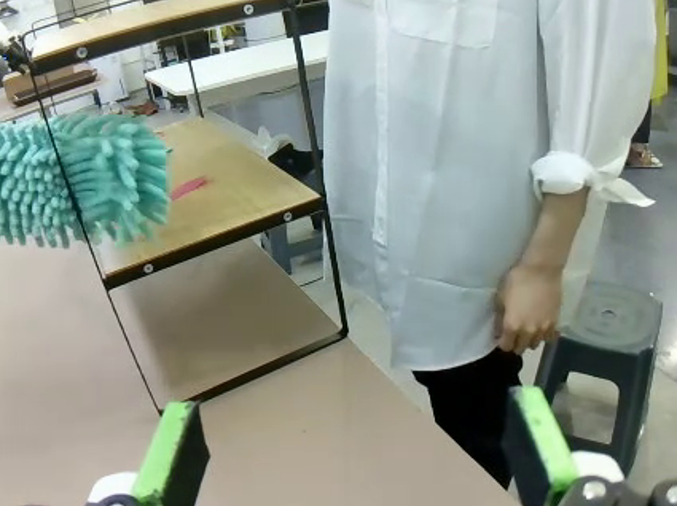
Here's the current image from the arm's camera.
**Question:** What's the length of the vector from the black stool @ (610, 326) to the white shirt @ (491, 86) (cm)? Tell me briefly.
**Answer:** My estimate is 83.0 centimeters.

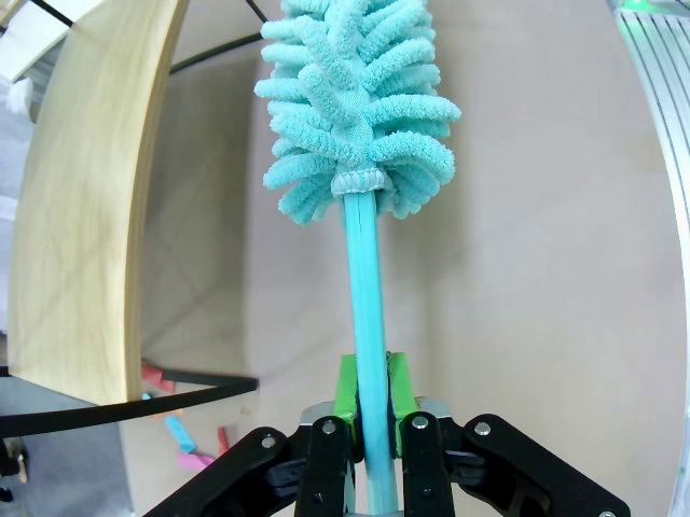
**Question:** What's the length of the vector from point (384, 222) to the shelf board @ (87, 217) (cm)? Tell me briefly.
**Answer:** My estimate is 24.0 centimeters.

